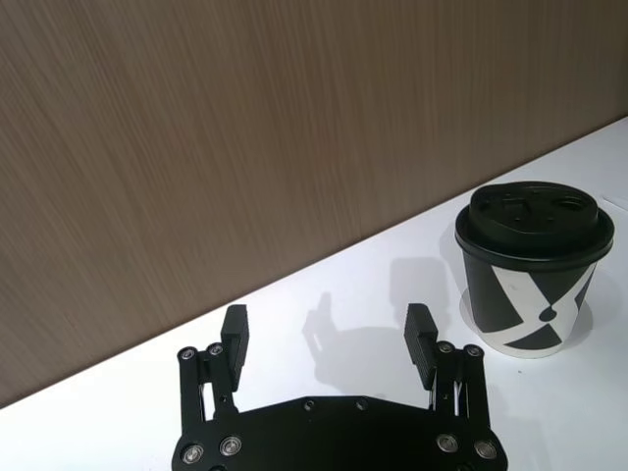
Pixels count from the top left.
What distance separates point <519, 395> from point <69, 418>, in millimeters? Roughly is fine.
331mm.
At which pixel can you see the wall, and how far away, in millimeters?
<246, 148>, 352mm
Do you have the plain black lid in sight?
Yes.
